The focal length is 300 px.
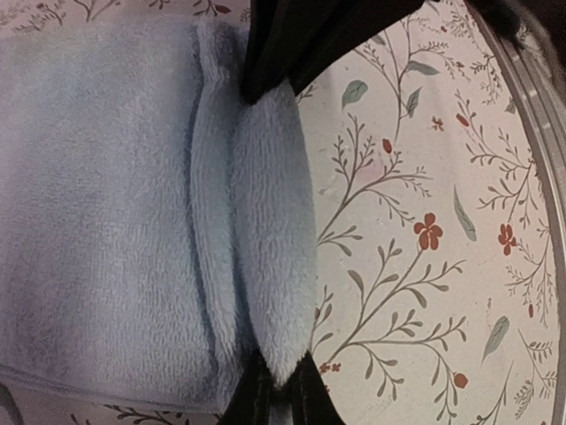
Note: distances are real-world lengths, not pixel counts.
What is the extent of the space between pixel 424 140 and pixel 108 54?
0.180 meters

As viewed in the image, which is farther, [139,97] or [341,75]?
[341,75]

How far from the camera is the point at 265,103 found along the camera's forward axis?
0.368 ft

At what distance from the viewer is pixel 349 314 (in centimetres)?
11.6

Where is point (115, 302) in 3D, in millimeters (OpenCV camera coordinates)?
(-61, 35, 97)

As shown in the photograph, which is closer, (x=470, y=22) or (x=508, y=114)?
(x=508, y=114)

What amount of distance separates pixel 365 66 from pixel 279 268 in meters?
0.134

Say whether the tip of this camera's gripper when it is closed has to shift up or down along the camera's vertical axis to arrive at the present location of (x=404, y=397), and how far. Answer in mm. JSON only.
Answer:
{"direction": "down", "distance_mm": 32}

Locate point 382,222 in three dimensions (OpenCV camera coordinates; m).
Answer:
(0.046, 0.007, 0.132)

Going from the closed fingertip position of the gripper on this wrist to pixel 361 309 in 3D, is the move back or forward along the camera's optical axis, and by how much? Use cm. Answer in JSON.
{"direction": "forward", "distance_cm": 2.4}

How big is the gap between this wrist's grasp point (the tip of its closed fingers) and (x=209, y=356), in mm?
26

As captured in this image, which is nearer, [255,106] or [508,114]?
[255,106]

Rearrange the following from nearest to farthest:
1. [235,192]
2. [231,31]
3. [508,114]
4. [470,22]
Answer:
[235,192] < [231,31] < [508,114] < [470,22]

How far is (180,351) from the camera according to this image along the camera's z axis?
3.78 inches

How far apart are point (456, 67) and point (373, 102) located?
9.8cm

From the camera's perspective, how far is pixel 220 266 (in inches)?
4.05

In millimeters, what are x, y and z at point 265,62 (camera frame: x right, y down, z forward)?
(-5, -53, 100)

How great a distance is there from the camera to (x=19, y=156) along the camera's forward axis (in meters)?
0.106

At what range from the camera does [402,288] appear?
0.124 metres

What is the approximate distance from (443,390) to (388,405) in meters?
0.031

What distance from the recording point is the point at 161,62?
5.23 inches

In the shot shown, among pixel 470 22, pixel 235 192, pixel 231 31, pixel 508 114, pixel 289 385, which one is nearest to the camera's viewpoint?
pixel 289 385

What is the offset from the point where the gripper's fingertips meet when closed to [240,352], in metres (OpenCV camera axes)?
(-0.014, -0.003, 0.000)

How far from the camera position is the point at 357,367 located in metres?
0.110

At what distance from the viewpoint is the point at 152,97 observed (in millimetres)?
125

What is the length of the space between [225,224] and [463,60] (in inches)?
8.73

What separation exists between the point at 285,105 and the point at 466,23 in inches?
9.82
